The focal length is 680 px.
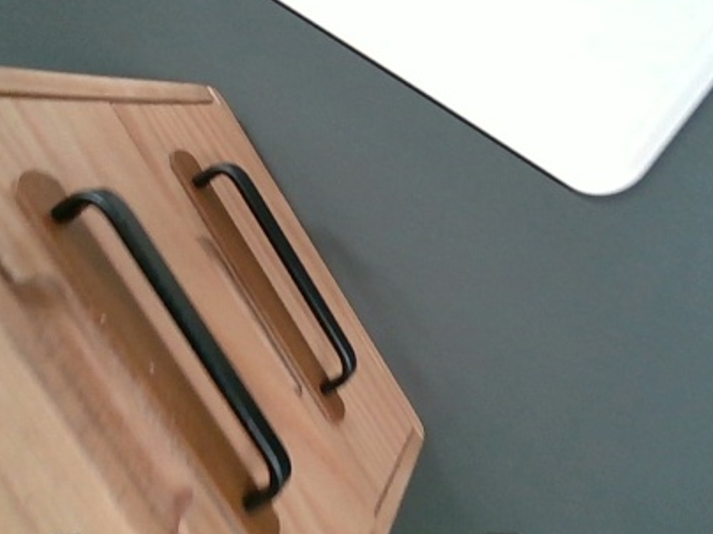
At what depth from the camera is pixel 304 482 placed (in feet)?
1.230

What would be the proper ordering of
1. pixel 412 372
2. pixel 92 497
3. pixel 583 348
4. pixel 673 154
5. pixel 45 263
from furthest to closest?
pixel 412 372 > pixel 583 348 > pixel 673 154 > pixel 45 263 > pixel 92 497

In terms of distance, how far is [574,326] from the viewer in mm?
529

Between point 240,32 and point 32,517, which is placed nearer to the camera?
point 32,517

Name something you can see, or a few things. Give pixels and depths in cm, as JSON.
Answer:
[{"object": "white tray", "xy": [542, 16], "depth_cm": 48.8}]

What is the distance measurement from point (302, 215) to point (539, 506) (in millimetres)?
316

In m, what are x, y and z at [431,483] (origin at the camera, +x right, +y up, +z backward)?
(0.066, -0.192, -0.592)

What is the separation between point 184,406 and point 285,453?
5.3 centimetres

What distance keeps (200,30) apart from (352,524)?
0.399 metres

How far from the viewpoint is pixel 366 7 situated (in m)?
0.517

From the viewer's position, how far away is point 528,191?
1.695 feet

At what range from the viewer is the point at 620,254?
50.9cm

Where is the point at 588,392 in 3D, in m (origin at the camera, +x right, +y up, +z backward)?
(0.182, -0.099, -0.537)

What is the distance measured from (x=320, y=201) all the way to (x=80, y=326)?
29.6 cm

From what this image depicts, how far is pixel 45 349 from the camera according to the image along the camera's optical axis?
26.7 cm

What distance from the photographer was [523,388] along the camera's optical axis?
551 mm

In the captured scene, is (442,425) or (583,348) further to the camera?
(442,425)

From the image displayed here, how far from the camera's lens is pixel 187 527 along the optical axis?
0.907 ft
